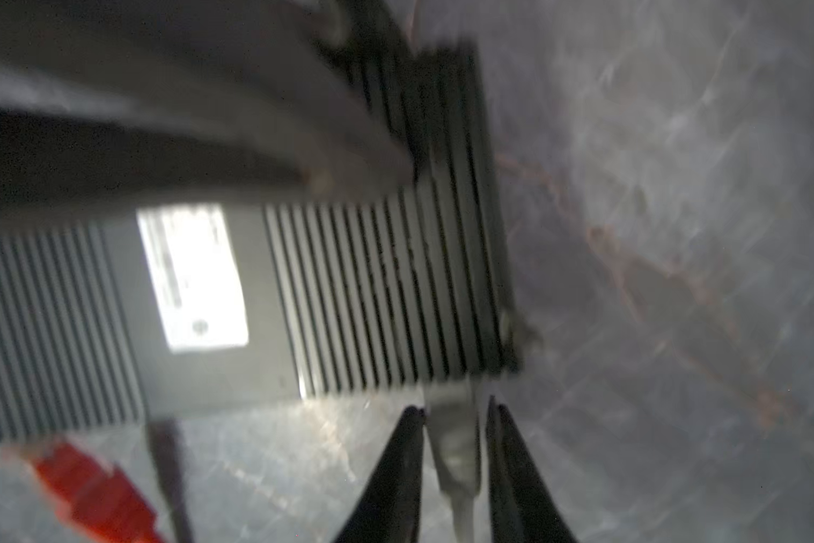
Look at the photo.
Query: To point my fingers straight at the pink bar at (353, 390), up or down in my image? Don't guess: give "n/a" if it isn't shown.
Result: n/a
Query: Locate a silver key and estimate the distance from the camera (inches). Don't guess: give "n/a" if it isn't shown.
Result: n/a
